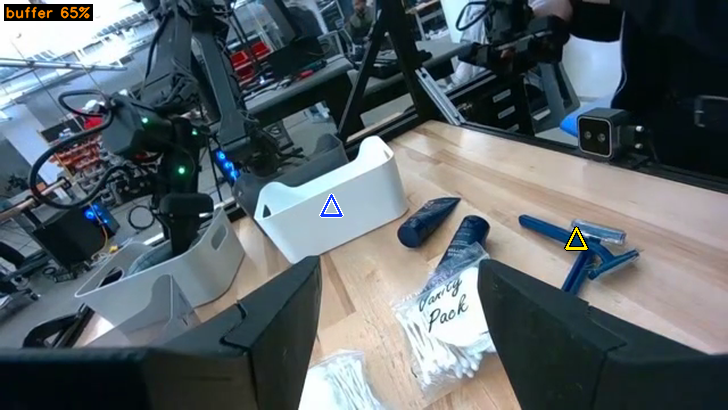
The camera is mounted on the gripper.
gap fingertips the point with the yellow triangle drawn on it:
24.2 cm
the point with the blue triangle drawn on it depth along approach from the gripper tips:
30.6 cm
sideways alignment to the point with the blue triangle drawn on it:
left 5.2 cm
